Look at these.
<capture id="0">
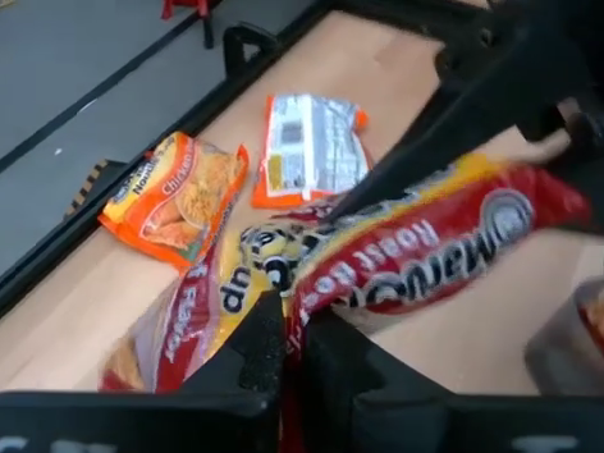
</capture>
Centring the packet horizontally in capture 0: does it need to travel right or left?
right
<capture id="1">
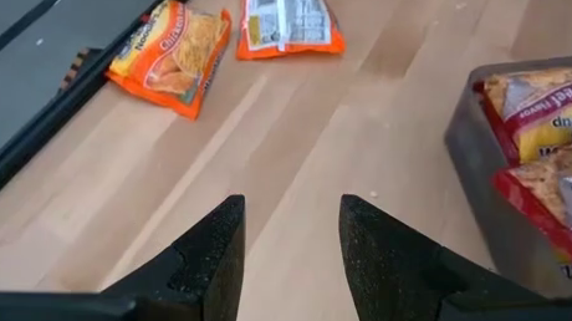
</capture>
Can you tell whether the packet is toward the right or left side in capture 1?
left
